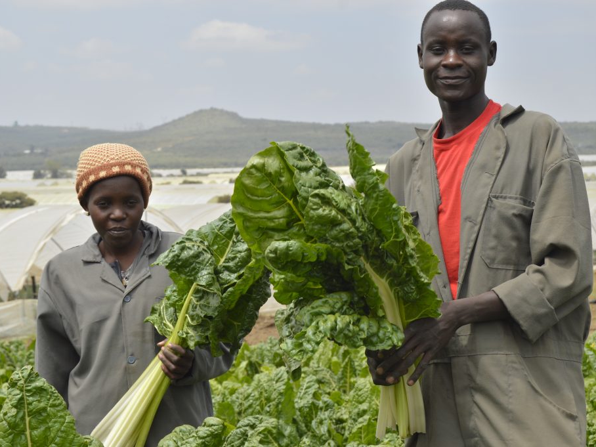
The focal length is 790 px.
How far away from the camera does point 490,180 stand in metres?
2.46

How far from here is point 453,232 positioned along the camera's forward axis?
2535mm

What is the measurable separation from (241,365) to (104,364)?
13.3 feet

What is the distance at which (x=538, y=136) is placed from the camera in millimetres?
2449

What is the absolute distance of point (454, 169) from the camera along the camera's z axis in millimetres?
2593

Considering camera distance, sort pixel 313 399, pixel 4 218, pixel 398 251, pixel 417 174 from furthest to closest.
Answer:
pixel 4 218
pixel 313 399
pixel 417 174
pixel 398 251

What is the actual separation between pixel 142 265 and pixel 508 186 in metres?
1.56

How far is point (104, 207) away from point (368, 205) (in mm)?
1430

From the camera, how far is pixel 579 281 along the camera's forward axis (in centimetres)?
231

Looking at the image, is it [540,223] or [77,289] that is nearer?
[540,223]

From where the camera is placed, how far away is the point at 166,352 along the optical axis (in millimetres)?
2864

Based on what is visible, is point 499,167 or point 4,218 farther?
point 4,218

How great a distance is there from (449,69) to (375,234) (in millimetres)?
646

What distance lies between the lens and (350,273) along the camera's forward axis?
221cm

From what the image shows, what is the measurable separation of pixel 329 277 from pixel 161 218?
47.7ft

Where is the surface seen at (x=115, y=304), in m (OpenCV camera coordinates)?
(-0.73, 0.32, 3.19)

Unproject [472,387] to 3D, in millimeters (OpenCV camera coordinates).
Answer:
(541, 508, 2437)

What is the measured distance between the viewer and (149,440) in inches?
121

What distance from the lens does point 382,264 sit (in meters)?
2.28

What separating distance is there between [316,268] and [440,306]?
1.36ft

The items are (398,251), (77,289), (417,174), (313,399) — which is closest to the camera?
(398,251)

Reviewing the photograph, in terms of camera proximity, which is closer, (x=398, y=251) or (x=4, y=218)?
(x=398, y=251)

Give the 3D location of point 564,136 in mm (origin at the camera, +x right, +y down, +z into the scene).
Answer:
(818, -266, 2414)
